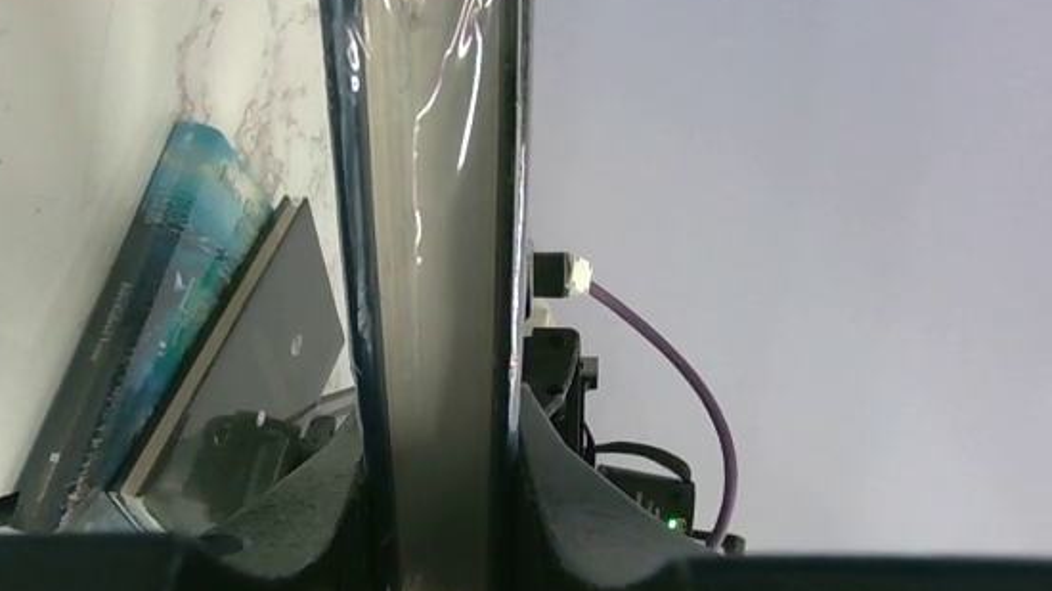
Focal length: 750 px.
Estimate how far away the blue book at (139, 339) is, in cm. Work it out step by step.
Physical size ≈ 5.1 cm
Edge pixels: (90, 317), (182, 359)
Size in the image = √((182 − 90)² + (359 − 317)²) = 101 px
Distance from the camera = focal length × physical size / size in the image = 750 × 5.1 / 101 = 37.9 cm
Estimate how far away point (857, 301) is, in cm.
78.5
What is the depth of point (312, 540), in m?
0.079
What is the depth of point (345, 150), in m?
0.079
